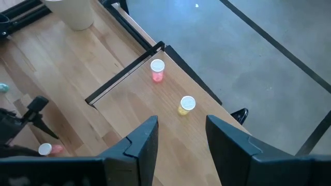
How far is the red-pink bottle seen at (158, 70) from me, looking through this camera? 31.4 cm.
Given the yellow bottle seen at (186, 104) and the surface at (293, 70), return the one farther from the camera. The surface at (293, 70).
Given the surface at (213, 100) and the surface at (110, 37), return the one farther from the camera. The surface at (110, 37).
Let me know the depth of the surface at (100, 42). 55.9 cm.
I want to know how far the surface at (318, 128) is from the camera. 139.4 cm.
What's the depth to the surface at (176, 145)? 33.6 cm.
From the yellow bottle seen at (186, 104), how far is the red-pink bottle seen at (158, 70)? 8.3 cm.
